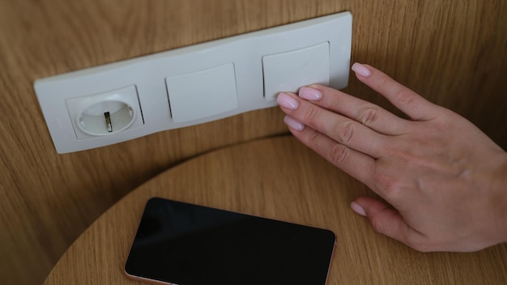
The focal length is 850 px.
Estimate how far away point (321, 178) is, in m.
0.651
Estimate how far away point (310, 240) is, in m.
0.614
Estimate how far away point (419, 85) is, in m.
0.675
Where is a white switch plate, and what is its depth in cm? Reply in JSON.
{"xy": [199, 80], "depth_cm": 60.2}
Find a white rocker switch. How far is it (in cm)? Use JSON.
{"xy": [202, 93], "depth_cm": 61.2}
